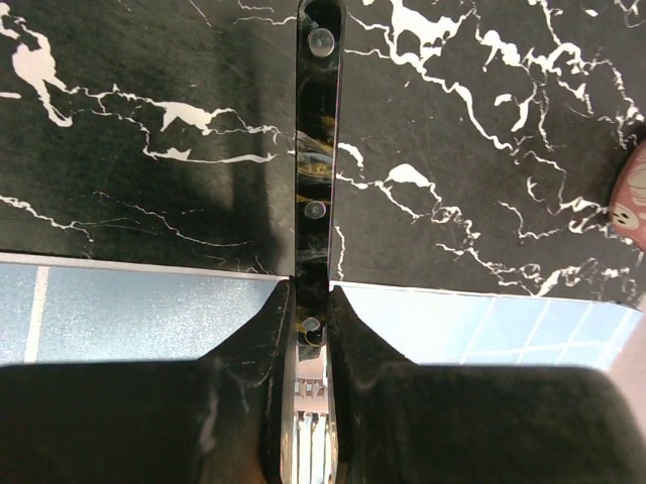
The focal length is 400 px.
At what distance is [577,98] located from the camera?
0.733 feet

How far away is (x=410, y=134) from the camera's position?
0.171 metres

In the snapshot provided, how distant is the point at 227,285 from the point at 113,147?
6.4cm

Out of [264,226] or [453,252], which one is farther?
[453,252]

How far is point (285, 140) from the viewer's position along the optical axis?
0.142 metres

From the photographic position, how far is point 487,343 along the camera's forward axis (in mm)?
281

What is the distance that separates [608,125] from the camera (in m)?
0.251

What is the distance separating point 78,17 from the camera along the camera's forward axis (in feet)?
0.328

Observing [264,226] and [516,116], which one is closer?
[264,226]

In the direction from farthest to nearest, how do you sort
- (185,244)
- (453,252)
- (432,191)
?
(453,252)
(432,191)
(185,244)

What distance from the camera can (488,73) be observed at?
0.180 meters

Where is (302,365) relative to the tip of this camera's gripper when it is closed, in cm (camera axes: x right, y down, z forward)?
(-0.3, 2.7, 0.2)

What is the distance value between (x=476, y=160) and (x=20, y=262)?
0.194 m

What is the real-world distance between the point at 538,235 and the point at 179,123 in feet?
0.776

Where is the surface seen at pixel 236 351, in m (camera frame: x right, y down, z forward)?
(-0.017, 0.023, 0.085)

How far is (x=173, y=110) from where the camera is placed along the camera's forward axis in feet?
0.392

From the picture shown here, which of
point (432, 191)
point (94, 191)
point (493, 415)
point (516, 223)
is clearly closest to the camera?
point (493, 415)

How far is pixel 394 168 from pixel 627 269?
0.333 m

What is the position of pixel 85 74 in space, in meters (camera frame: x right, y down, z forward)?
(-0.062, -0.046, 0.105)

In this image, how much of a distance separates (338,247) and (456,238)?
0.079 m

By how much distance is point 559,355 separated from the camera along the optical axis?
0.365 meters

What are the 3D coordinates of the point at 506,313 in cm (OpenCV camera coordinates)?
(13.5, 4.8, 27.8)

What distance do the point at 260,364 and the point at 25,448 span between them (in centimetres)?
4.9

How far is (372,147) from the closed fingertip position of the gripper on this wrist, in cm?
6.6

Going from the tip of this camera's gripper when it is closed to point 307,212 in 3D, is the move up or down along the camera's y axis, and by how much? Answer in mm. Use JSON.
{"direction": "up", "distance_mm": 29}

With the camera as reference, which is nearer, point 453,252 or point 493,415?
point 493,415

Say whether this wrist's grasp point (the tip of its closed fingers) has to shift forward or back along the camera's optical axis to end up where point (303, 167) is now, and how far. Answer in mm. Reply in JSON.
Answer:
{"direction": "back", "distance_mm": 35}
